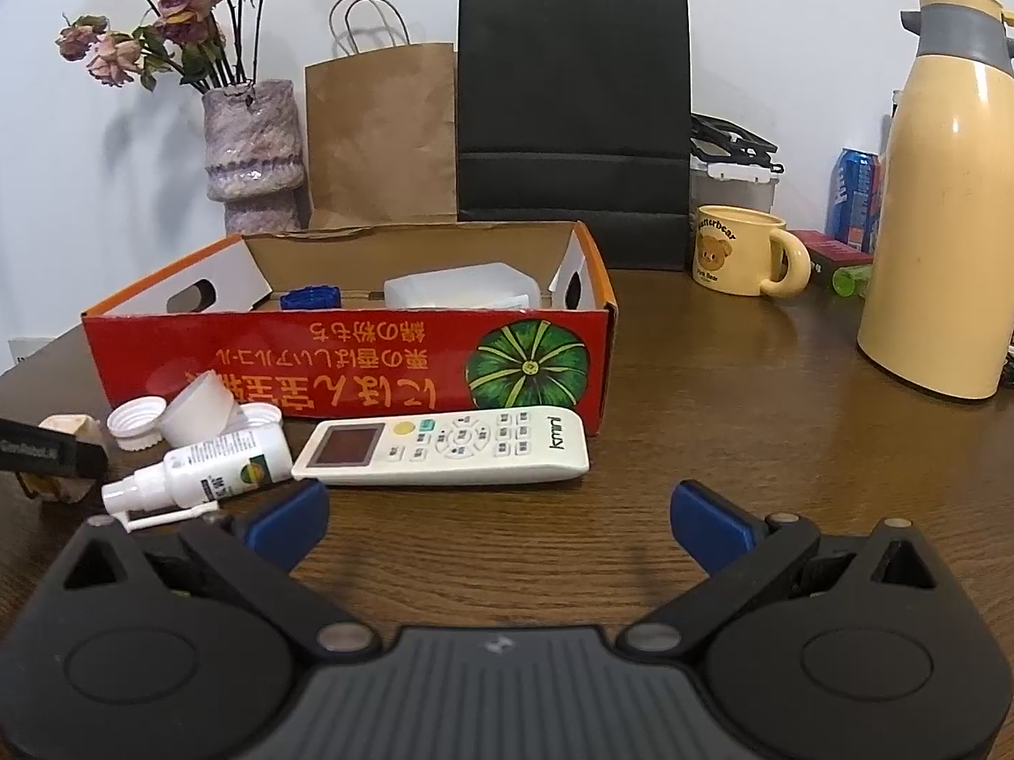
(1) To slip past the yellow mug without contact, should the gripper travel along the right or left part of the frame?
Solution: left
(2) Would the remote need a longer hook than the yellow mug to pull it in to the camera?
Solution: no
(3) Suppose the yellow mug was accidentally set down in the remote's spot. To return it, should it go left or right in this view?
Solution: right
